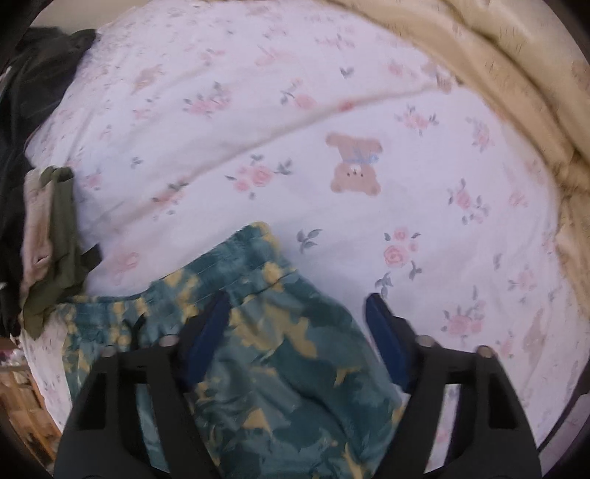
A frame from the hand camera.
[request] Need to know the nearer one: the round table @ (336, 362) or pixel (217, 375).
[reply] Can't see any round table
[request] Find the teal-and-yellow patterned shorts and give the pixel.
[reply] (266, 353)
[request] Is a flowered bedsheet in the frame?
[reply] Yes
[request] Give the depth of pixel (193, 299) relative to the camera. A rough figure will do.
[reply] 0.16 meters
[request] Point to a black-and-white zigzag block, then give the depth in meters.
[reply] Not in view
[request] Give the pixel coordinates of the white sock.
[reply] Not in the image
